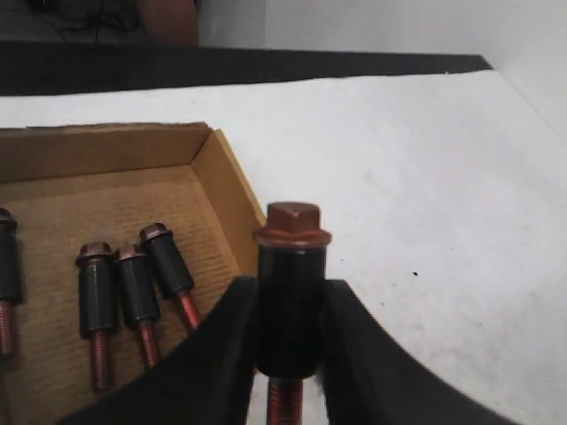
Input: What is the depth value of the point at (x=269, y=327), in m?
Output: 0.11 m
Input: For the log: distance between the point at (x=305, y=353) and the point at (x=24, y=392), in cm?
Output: 15 cm
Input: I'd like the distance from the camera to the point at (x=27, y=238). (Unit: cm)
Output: 23 cm
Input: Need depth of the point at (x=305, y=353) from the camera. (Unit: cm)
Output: 11 cm
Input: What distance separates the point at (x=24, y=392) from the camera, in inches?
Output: 8 in
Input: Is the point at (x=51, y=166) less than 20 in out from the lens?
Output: Yes
